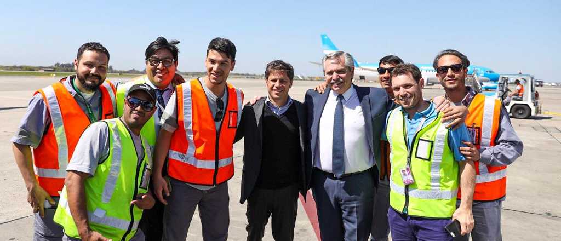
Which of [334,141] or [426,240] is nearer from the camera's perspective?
[426,240]

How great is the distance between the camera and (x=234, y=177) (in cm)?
639

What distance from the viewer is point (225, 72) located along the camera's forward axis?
9.54 feet

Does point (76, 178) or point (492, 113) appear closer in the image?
point (76, 178)

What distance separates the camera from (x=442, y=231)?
90.0 inches

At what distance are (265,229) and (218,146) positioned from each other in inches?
74.2

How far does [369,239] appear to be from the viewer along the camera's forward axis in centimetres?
388

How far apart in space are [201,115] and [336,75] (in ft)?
3.96

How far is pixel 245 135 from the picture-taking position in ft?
10.4

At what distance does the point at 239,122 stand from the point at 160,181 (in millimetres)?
834

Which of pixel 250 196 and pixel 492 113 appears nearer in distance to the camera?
pixel 492 113

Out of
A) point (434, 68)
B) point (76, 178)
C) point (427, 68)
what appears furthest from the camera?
point (427, 68)

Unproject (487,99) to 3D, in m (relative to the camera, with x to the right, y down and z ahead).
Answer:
(1.57, -0.16, 2.57)

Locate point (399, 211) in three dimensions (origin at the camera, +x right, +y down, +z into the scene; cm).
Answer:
(86, 66, 244)

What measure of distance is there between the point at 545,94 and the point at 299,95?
34.4 metres

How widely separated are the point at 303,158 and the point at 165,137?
120 centimetres

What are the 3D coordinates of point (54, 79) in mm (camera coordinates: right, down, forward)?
(-32650, -5897, 49031)

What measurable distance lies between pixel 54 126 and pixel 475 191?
3128 millimetres

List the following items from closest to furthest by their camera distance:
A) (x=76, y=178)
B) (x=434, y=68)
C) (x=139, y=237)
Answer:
(x=76, y=178) → (x=139, y=237) → (x=434, y=68)

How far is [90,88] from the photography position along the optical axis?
261cm

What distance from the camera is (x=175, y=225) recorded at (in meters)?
2.86

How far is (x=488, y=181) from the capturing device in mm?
2527

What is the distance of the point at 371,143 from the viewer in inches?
112
